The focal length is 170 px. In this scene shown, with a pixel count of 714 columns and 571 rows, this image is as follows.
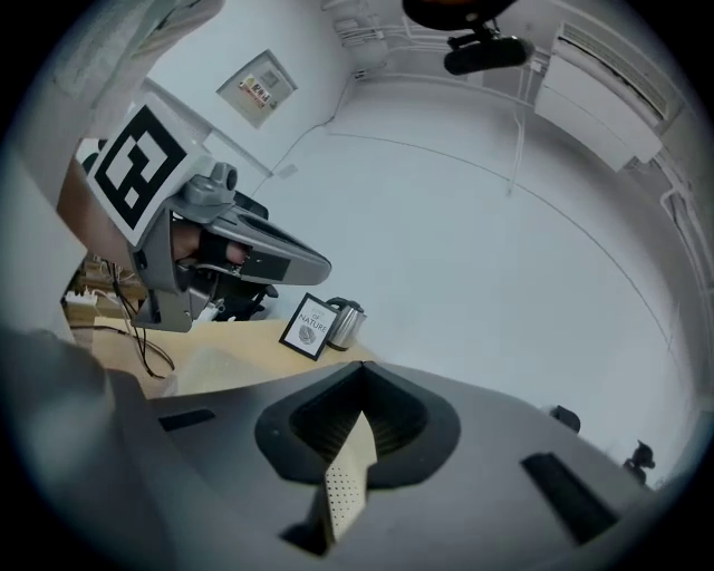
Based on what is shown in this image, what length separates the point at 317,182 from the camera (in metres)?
1.28

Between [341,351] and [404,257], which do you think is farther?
[404,257]

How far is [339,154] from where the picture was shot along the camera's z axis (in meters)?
1.26

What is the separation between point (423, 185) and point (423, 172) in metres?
0.12

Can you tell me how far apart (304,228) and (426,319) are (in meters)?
1.08

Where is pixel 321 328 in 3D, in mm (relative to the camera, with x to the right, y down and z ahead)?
(-139, 170, 610)

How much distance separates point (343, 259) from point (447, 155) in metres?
1.06

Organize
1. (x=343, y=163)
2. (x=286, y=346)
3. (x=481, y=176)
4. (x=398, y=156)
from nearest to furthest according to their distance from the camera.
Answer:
(x=286, y=346) → (x=481, y=176) → (x=398, y=156) → (x=343, y=163)

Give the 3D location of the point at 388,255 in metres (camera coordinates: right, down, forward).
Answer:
(0.178, -0.162, 0.992)

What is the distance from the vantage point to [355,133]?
1257 millimetres

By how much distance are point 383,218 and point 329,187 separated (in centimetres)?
54.7

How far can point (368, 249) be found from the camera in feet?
3.42

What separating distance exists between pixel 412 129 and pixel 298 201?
1138 millimetres

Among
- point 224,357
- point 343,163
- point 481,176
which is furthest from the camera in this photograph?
point 343,163

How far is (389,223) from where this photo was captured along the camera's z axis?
102.0 centimetres

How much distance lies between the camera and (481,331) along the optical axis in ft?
2.51

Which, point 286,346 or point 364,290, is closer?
point 286,346

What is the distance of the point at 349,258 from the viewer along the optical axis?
1.07 meters

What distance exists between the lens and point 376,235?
1.04 meters

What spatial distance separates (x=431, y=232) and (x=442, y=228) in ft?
0.24

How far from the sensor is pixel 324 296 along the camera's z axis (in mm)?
1098

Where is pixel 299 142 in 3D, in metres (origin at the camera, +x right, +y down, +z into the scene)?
(-0.586, -1.387, 1.323)

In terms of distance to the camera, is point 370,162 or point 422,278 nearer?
point 422,278
